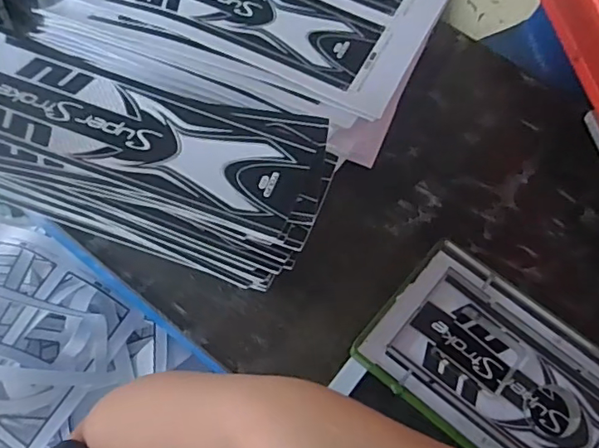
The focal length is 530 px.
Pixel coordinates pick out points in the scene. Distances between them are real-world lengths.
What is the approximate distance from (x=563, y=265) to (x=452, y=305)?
124 millimetres

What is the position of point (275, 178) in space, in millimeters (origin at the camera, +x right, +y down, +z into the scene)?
(-18, -32, 397)

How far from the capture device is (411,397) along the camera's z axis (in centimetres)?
40.9

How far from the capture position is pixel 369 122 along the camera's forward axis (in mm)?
500

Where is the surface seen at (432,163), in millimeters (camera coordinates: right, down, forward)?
(132, -57, 532)

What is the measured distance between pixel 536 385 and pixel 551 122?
27.8 centimetres

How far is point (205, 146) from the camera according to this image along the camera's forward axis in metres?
0.408

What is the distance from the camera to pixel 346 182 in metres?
0.511

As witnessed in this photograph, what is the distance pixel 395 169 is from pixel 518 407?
0.246 meters

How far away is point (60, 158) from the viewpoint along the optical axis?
39.3cm

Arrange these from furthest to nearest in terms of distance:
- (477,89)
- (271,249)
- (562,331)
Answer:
1. (477,89)
2. (562,331)
3. (271,249)

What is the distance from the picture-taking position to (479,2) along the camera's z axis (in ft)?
3.771

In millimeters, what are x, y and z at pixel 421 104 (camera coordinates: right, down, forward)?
(126, -119, 560)

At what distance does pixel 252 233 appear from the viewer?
15.04 inches

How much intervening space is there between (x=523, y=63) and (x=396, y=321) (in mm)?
438

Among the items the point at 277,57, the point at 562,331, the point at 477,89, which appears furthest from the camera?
the point at 477,89

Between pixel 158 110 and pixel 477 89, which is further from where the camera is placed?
pixel 477 89

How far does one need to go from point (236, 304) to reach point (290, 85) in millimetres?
207

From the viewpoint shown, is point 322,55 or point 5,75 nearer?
point 5,75

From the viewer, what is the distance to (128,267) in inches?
18.30

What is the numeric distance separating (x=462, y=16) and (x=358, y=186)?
844 millimetres

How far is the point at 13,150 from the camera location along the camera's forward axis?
1.288 feet

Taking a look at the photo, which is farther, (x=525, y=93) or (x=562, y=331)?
(x=525, y=93)
